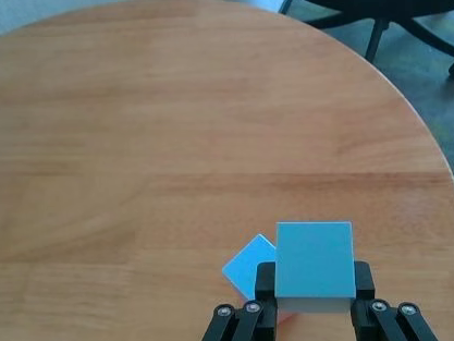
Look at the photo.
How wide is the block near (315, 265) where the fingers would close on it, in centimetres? roughly 3.0 cm
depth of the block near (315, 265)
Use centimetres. 16.4 cm or so.
